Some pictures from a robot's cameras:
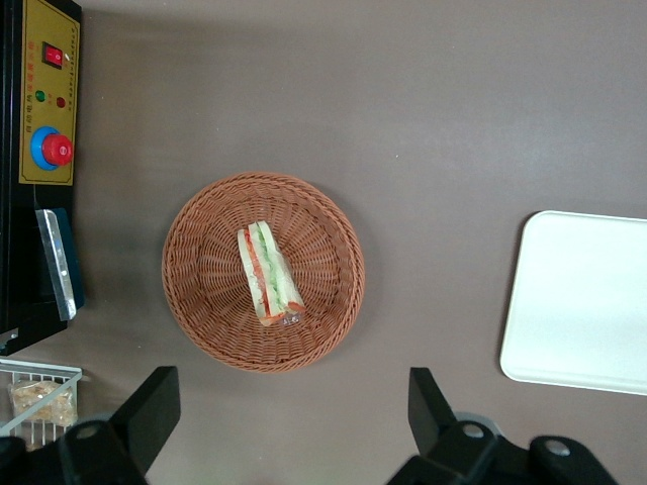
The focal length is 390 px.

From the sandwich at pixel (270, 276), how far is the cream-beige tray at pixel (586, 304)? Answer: 46.9 centimeters
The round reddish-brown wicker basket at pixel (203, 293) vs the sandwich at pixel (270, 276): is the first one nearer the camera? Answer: no
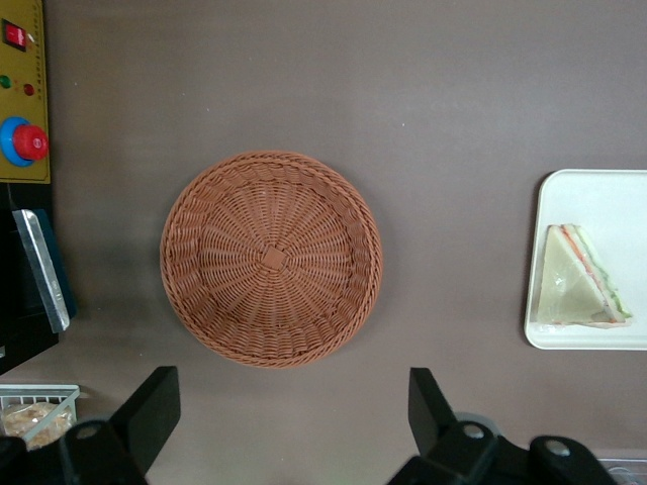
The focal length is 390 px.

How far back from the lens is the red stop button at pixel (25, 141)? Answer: 46.0 centimeters
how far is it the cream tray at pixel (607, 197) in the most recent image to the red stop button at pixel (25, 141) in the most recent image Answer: 75.9 centimeters
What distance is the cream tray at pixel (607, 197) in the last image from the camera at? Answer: 55.0 centimeters
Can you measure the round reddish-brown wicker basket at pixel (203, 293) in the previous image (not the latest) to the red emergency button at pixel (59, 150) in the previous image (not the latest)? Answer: 27.8 centimeters
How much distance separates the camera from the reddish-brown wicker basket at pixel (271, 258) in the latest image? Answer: 55.3 centimeters
